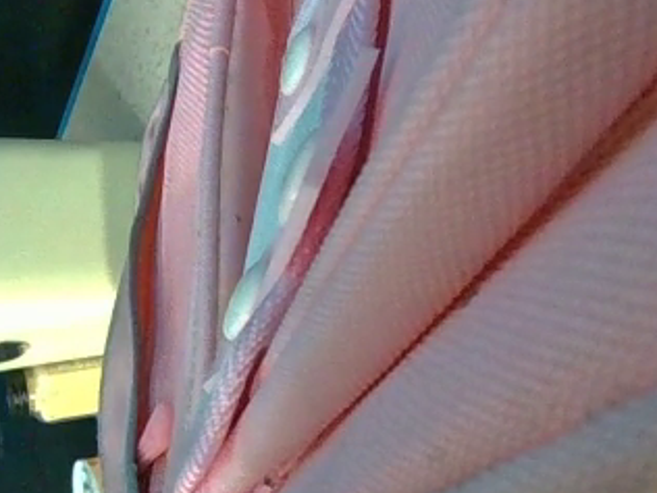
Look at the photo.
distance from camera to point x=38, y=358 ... 521 mm
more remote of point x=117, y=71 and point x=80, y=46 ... point x=80, y=46
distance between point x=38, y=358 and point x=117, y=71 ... 224 mm
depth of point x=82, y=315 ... 489 mm
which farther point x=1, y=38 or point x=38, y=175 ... point x=1, y=38
